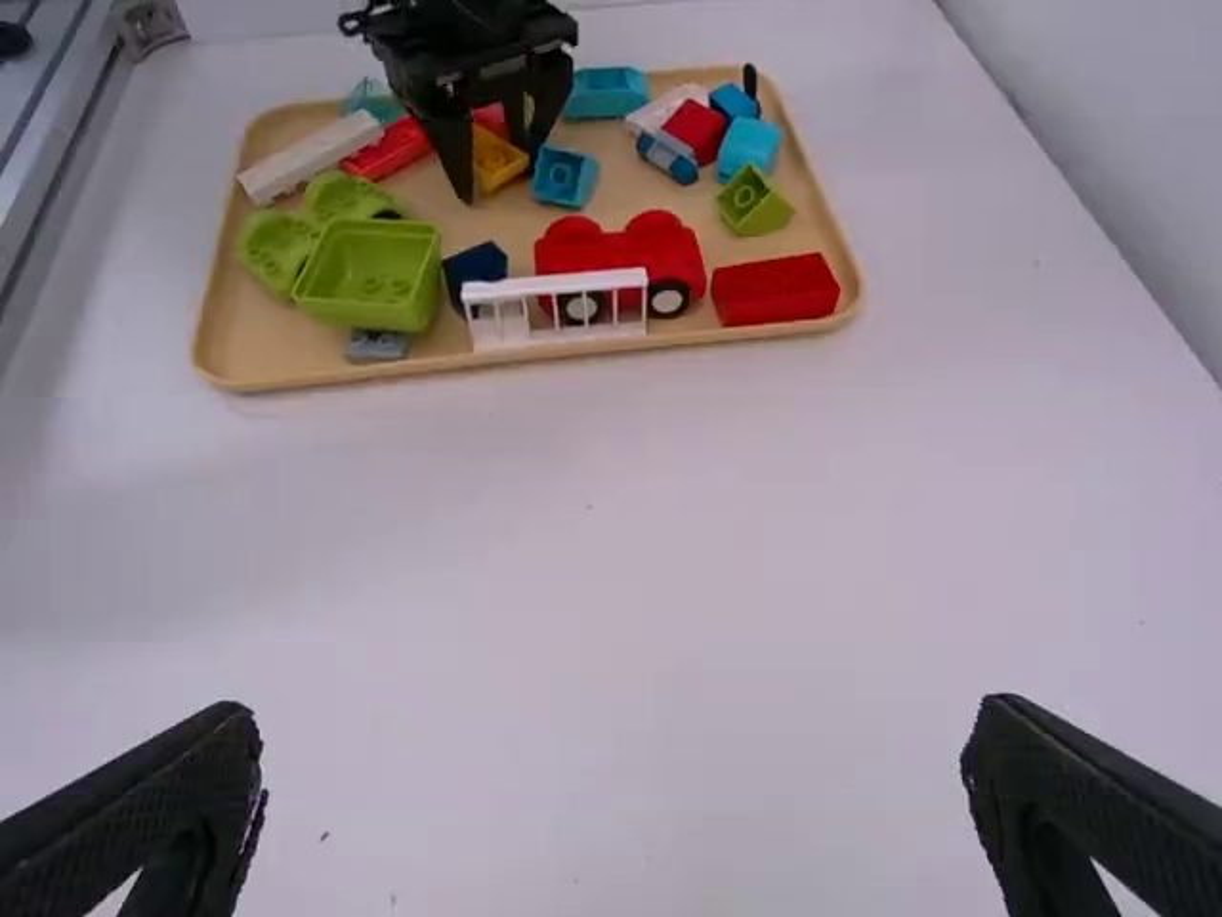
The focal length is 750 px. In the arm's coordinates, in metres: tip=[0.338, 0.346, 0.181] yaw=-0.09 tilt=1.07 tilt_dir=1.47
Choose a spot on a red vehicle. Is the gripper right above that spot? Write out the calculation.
Red vehicle: at (655, 243)
Where the gripper would land: (619, 904)
Offset right in the picture ≈ 0.024 m
Offset up in the picture ≈ 0.320 m
Picture right, in the arm's axes = (cos(yaw), sin(yaw)) = (cos(-0.09), sin(-0.09)) = (0.996, -0.090)
Picture up, in the arm's axes = (-sin(yaw), cos(yaw)) = (0.090, 0.996)
Move = offset right × picture right + offset up × picture up = 0.024 × (0.996, -0.090) + 0.320 × (0.090, 0.996) = (0.053, 0.317) m
Target = tip + move = (0.338, 0.346) + (0.053, 0.317) = (0.391, 0.663) m
Length of the move = √(0.053² + 0.317²) = 0.321 m
Lined up (within 0.02 m)? 0.321 ≥ 0.02, so no
